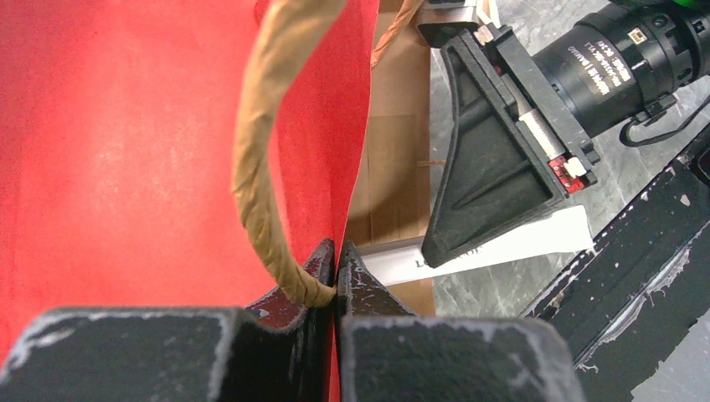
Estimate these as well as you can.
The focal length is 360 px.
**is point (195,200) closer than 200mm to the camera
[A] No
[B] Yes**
[A] No

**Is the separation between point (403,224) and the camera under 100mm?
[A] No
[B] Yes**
[A] No

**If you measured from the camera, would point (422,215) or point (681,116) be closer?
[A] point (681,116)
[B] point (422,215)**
[B] point (422,215)

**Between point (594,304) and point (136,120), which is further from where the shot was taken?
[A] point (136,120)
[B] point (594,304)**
[B] point (594,304)

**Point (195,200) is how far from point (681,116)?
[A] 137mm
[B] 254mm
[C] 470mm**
[C] 470mm

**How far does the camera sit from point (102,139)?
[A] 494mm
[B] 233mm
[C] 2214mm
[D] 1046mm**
[B] 233mm

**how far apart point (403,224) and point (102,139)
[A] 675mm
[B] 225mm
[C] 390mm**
[B] 225mm

